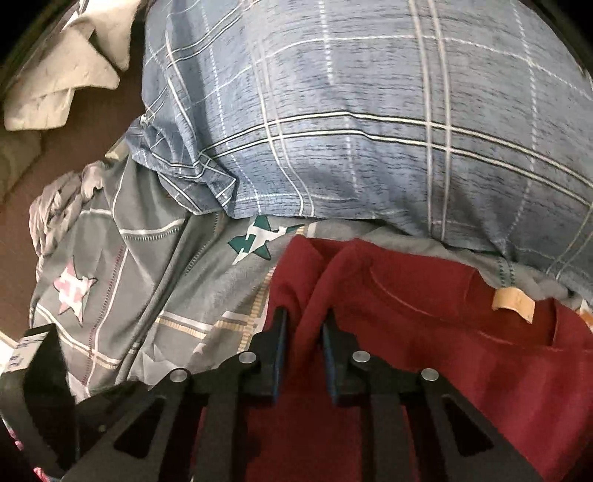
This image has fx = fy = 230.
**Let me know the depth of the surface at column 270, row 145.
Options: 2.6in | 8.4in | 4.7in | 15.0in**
8.4in

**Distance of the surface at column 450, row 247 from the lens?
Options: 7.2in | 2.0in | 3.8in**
7.2in

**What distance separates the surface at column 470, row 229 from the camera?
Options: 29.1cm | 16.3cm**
16.3cm

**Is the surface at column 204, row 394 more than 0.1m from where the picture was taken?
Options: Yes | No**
No

